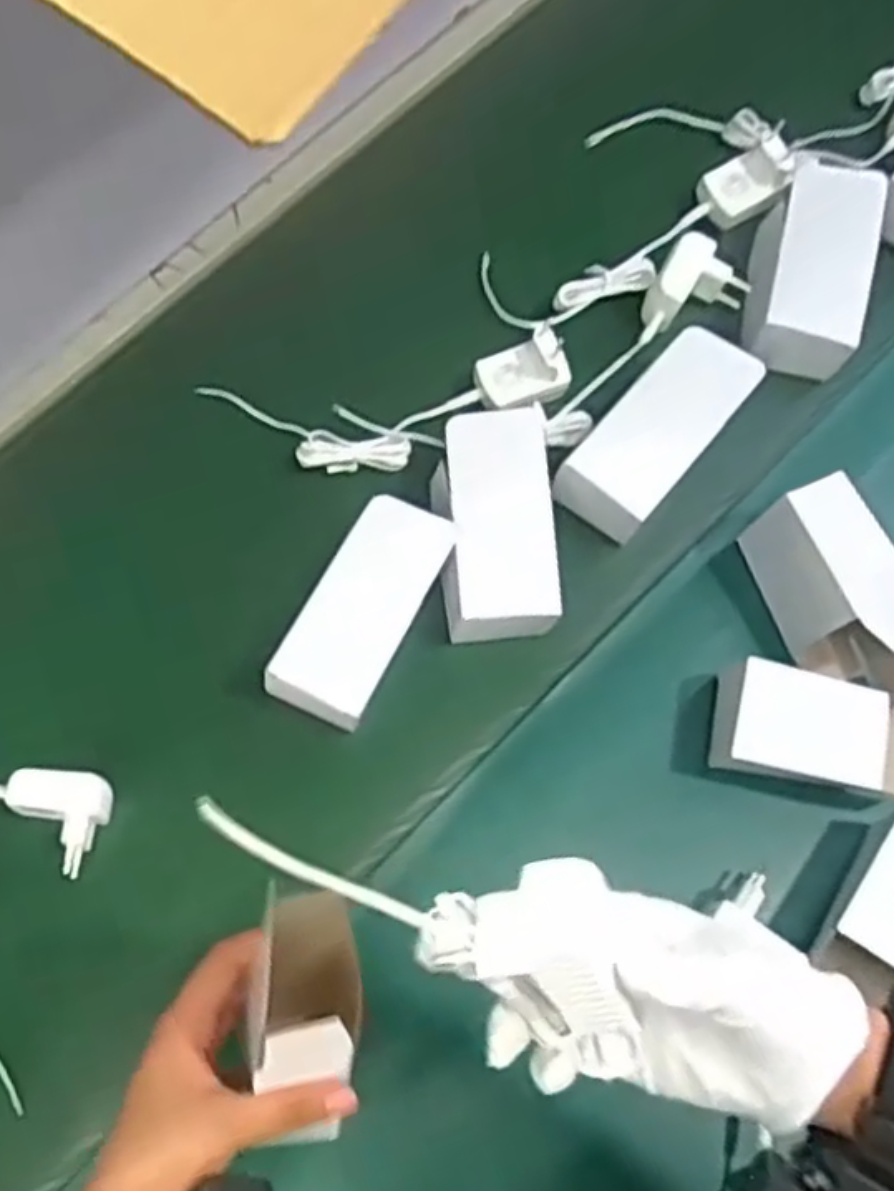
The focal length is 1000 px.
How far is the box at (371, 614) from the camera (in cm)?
63.9
